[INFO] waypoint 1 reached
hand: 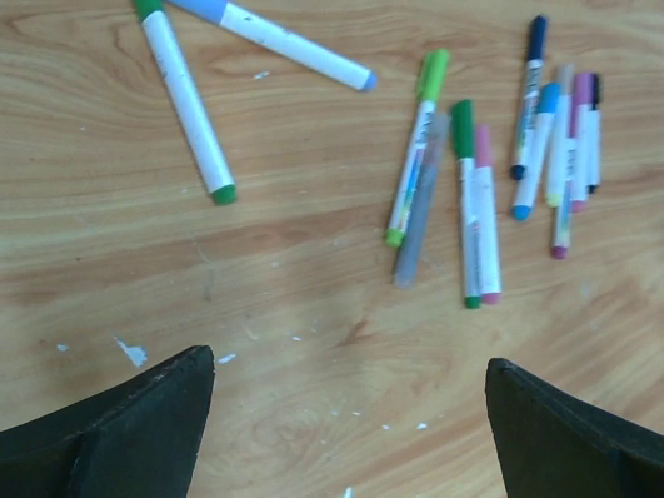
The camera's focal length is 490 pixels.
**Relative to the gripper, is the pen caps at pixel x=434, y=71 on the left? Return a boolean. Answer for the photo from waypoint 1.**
false

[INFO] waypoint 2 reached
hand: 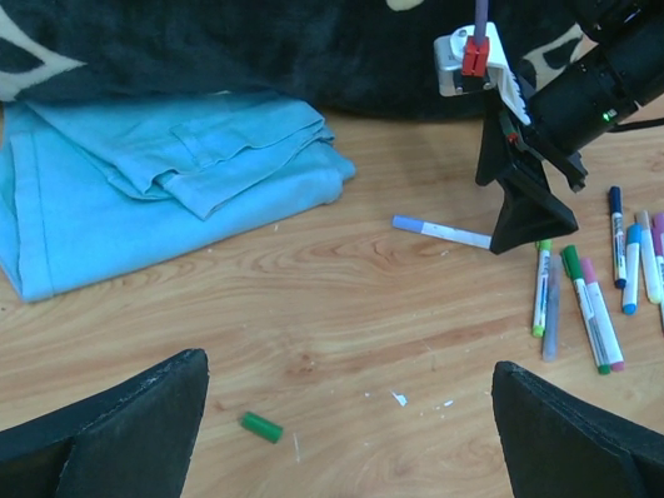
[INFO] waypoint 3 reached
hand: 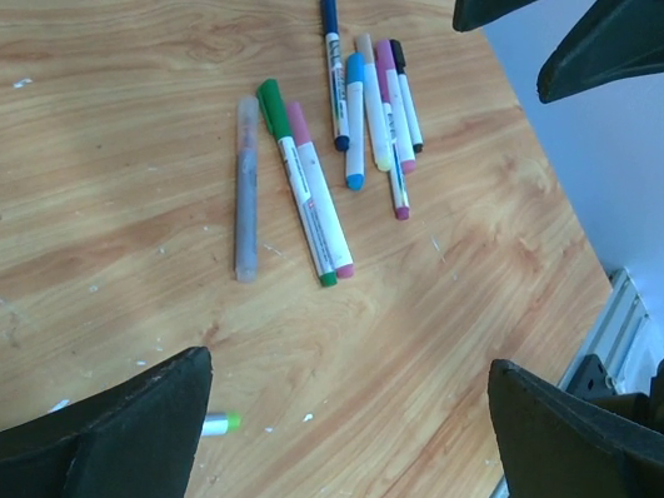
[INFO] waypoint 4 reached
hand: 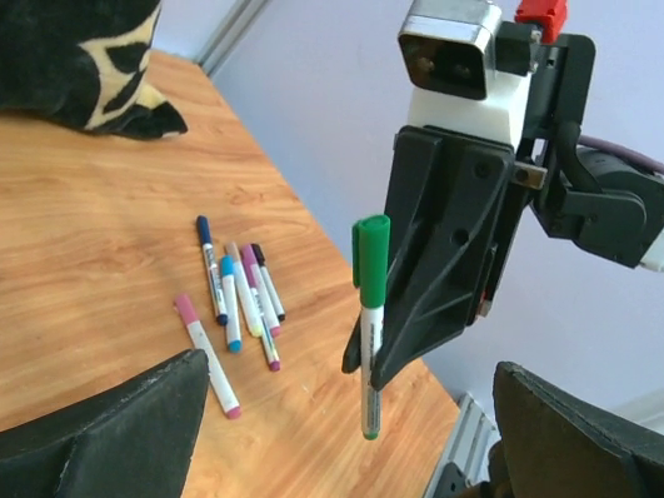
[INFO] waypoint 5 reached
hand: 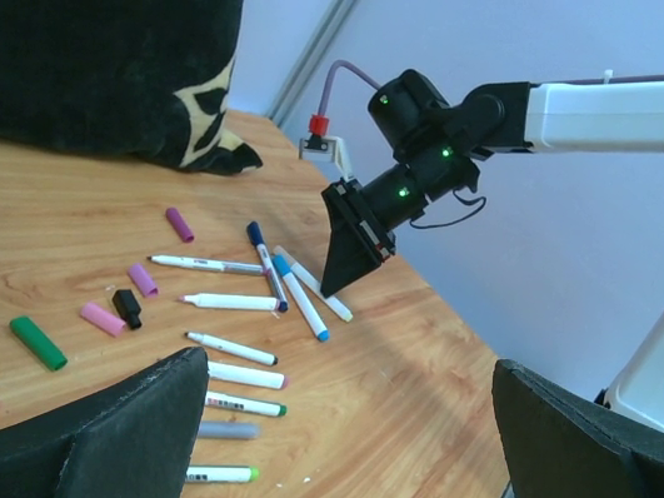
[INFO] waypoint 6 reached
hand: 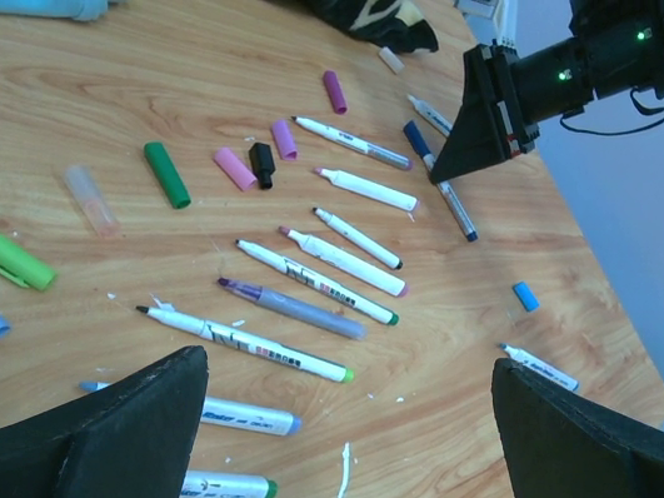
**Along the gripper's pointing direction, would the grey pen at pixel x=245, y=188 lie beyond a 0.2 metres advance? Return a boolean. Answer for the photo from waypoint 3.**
false

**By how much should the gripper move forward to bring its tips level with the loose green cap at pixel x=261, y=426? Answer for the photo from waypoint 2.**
The loose green cap at pixel x=261, y=426: 0.080 metres.

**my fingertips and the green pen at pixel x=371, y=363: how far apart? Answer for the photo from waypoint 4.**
I estimate 0.081 metres.

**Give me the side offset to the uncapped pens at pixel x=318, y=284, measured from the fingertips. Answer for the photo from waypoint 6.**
Just about 0.024 metres left.

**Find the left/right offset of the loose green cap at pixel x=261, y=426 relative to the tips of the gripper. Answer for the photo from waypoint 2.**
0.066 metres left.

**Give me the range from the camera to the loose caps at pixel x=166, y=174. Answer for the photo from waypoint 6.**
The loose caps at pixel x=166, y=174 sits about 0.291 metres away.

